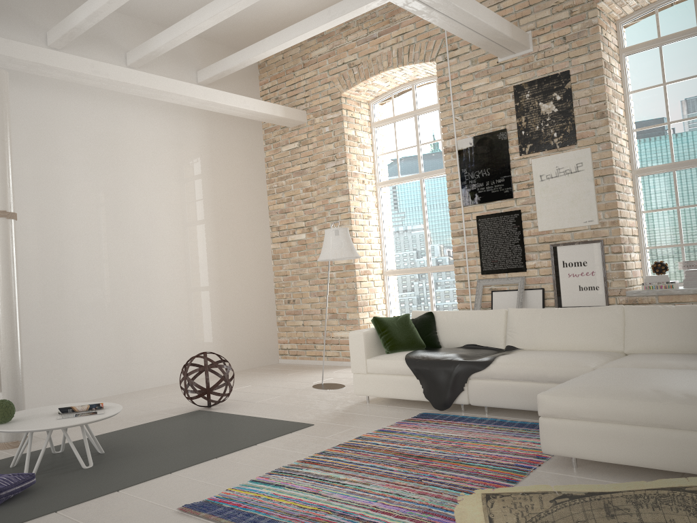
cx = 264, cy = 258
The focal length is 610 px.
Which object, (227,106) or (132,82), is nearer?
(132,82)

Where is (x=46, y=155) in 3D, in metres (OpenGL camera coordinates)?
(-2.48, 1.17, -6.88)

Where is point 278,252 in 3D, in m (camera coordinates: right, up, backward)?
(0.20, 0.09, -9.24)

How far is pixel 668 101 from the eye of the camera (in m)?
6.25

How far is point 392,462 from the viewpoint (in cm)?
371

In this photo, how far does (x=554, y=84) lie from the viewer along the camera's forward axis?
251 inches

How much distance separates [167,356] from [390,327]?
10.8 feet

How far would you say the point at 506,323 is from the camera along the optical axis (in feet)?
18.0

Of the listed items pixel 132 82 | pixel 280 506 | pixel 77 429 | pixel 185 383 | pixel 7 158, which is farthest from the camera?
pixel 132 82

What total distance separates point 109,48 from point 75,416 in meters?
5.13

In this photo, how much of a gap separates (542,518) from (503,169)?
4984 mm

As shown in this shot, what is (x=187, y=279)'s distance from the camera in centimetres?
814

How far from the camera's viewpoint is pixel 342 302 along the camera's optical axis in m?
8.39

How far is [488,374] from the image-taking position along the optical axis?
473cm

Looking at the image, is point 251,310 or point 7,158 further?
point 251,310

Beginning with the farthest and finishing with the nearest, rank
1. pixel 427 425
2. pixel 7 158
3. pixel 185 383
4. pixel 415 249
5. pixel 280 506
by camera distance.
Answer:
pixel 415 249 > pixel 185 383 > pixel 7 158 > pixel 427 425 > pixel 280 506

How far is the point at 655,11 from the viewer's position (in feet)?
20.7

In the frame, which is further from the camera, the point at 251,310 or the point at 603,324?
the point at 251,310

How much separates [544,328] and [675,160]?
265cm

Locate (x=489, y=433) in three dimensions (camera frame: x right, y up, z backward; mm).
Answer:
(1567, -1219, -4229)

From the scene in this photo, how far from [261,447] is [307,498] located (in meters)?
1.14

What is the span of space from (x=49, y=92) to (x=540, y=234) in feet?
18.7

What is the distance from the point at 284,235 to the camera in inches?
360
